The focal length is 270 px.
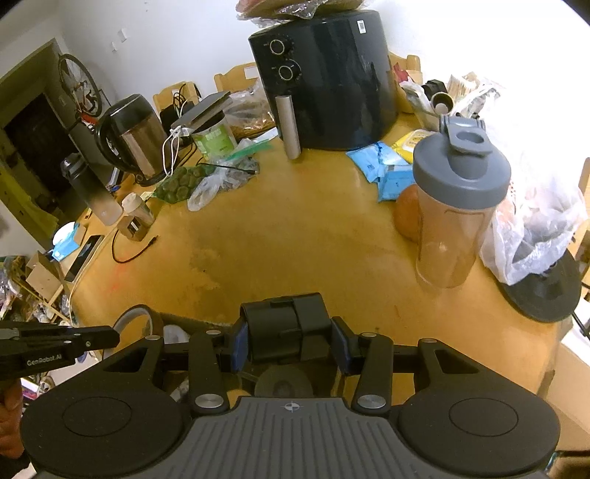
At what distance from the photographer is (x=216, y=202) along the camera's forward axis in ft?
1.79

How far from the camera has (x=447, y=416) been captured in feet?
0.15

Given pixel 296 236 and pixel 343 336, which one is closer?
pixel 343 336

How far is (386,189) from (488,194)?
9.62 inches

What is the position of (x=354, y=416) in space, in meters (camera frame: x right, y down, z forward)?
(0.014, 0.035, 0.052)

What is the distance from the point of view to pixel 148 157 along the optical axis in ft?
2.20

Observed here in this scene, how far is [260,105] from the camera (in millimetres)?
706

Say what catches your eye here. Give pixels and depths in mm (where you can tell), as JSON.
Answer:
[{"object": "shaker bottle", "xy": [457, 206], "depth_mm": 186}, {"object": "tape roll", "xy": [135, 319]}]

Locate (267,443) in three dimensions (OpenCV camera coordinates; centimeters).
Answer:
(-0.5, 3.6, 4.4)

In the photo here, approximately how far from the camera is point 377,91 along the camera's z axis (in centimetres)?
45.4

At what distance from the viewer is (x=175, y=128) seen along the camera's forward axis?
53.9cm

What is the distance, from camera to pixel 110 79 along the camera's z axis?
1.45 meters

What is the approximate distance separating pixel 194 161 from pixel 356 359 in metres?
0.76

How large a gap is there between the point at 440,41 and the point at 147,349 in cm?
78.5

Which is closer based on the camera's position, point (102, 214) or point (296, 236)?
point (296, 236)

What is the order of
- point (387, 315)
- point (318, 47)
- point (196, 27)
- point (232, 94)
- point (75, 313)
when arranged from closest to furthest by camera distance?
point (387, 315)
point (318, 47)
point (75, 313)
point (232, 94)
point (196, 27)

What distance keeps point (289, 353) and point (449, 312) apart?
0.793 feet

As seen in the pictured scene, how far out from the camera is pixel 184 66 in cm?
104.9
